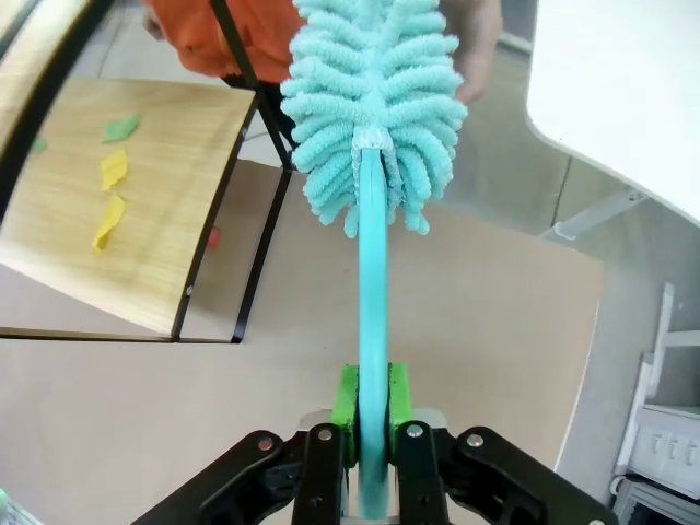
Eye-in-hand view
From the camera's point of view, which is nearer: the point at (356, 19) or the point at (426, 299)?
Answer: point at (356, 19)
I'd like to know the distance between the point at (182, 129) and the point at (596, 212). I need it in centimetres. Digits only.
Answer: 79.3
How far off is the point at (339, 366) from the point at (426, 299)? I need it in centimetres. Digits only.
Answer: 11.7
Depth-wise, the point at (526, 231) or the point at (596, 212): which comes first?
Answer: point at (596, 212)
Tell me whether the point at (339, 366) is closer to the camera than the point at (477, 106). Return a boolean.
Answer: true
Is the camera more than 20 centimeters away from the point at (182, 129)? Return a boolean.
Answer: true
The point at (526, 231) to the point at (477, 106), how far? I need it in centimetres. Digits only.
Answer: 52.9
